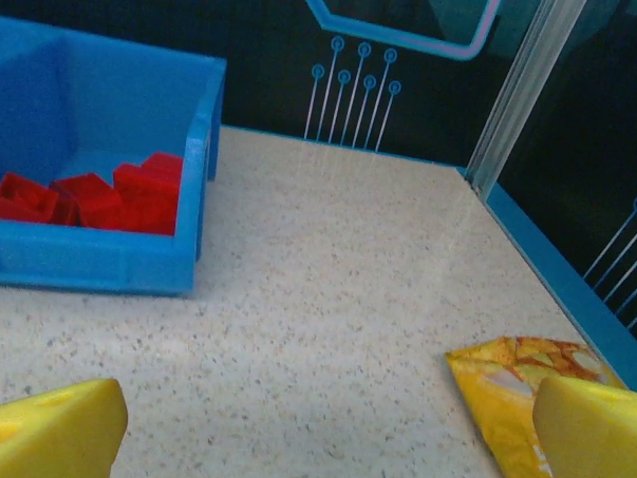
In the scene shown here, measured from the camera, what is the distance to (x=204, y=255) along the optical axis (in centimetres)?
33.1

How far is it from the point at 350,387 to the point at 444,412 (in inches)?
2.40

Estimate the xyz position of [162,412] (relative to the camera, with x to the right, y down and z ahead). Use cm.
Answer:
(-8.3, 9.3, 21.8)

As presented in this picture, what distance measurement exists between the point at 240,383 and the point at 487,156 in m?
0.52

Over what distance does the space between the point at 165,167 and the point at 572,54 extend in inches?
19.84

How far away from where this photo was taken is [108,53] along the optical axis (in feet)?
1.23

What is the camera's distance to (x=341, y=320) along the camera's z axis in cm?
30.4

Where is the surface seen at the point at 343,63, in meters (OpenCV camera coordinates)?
(0.034, -0.237, 0.562)

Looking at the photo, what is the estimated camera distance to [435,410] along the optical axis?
0.25m

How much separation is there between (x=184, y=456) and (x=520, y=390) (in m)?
0.20

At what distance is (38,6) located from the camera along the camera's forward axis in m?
0.50

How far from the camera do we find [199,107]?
283 mm

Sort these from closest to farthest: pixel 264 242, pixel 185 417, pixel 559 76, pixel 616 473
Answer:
pixel 616 473 → pixel 185 417 → pixel 264 242 → pixel 559 76

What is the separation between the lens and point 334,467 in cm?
21.2

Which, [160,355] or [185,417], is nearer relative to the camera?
[185,417]

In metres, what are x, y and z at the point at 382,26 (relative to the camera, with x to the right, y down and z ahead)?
(0.084, -0.276, 0.539)

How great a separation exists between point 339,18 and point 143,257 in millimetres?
431

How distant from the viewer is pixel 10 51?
0.30 meters

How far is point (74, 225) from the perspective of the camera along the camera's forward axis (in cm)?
30.1

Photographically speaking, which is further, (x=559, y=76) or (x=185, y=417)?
(x=559, y=76)

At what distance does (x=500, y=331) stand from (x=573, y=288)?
15.3cm

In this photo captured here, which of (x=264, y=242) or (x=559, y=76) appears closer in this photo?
(x=264, y=242)

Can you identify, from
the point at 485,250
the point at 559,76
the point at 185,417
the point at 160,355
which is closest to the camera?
the point at 185,417
